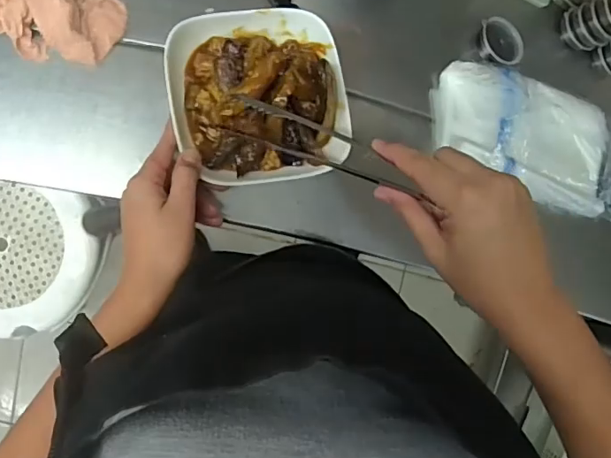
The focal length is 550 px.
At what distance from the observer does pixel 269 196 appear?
1.633ft

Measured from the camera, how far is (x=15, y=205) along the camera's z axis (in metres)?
0.774

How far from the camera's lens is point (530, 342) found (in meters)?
0.311

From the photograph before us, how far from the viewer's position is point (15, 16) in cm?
41.8

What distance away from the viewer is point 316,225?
0.502 metres

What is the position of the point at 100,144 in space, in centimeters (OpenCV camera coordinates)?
(-17.9, -7.9, 45.7)

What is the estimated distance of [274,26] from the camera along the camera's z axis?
1.514ft

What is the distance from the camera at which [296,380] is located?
10.14 inches

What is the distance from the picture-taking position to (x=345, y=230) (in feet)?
1.648

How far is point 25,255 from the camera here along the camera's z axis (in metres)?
0.785
